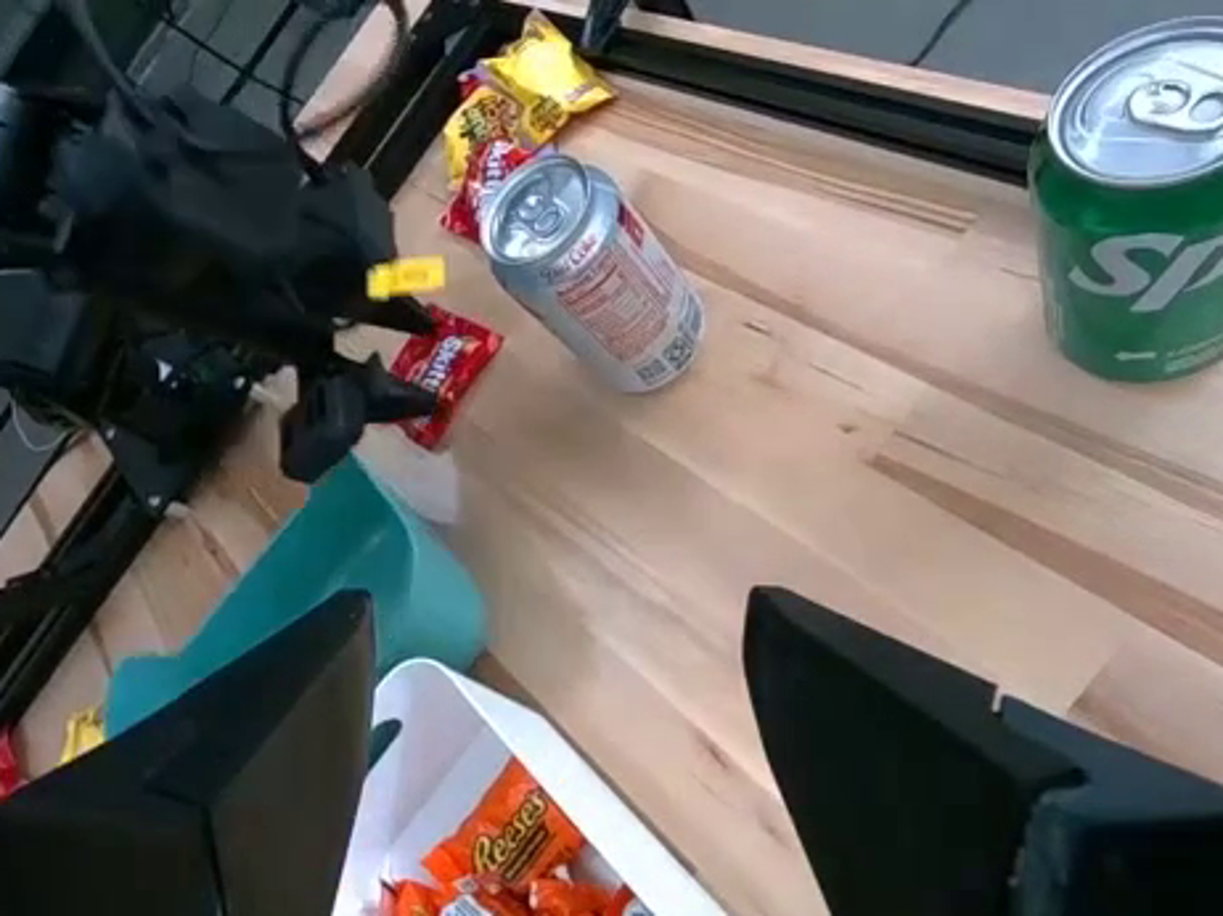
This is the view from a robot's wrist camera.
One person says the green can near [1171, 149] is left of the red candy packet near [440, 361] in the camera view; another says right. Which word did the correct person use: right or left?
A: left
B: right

B

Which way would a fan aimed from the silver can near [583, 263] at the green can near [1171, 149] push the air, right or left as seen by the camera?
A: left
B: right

B

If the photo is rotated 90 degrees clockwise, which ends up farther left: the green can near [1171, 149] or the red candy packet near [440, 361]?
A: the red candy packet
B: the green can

A

